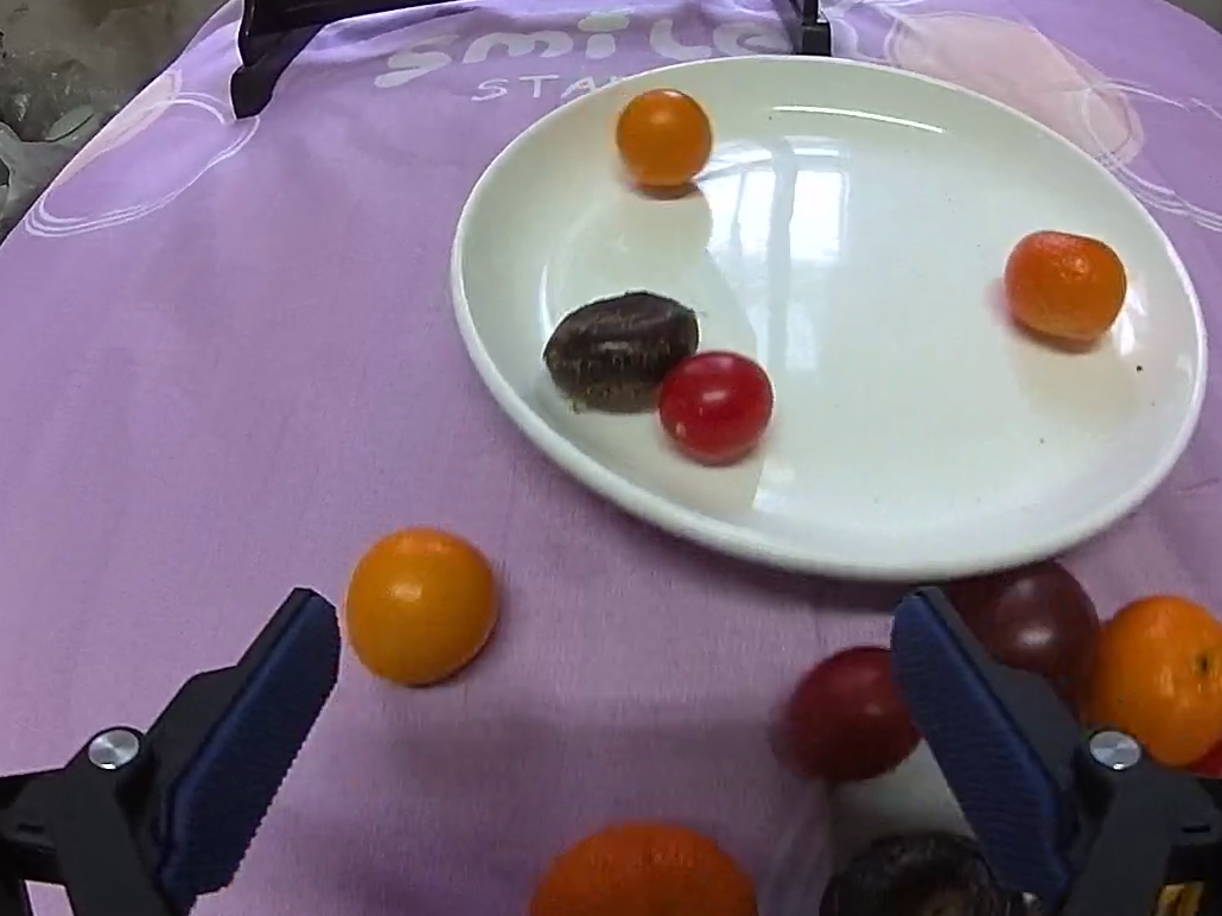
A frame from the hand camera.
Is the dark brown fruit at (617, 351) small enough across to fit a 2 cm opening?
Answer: no
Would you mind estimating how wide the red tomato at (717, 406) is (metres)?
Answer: 0.030 m
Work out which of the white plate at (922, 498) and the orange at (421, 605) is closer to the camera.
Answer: the orange
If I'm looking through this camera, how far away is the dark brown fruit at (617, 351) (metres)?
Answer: 0.196 m
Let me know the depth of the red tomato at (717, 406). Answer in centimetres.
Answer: 18.3 cm
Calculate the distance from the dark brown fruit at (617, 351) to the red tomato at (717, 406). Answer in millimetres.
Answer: 32 mm
